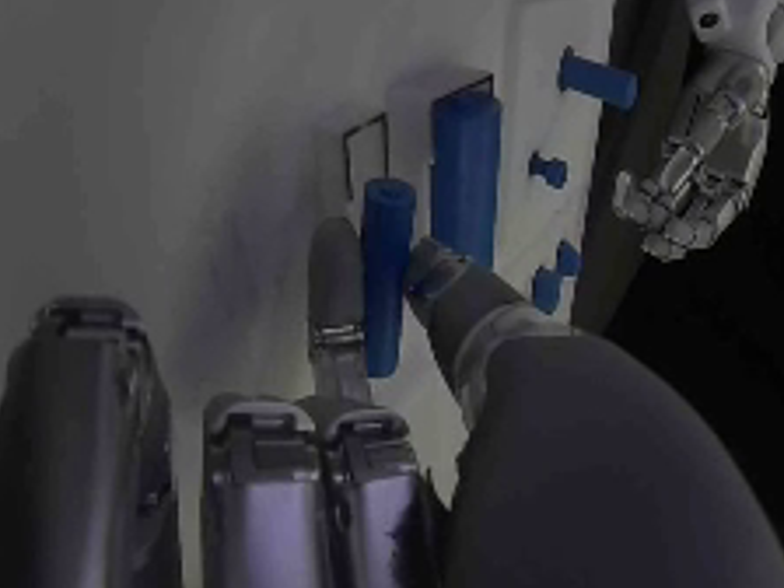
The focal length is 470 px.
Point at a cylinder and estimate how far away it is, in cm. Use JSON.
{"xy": [467, 124], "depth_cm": 16.1}
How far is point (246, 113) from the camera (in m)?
0.125
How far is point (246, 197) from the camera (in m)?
0.135
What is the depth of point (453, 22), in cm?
18.2
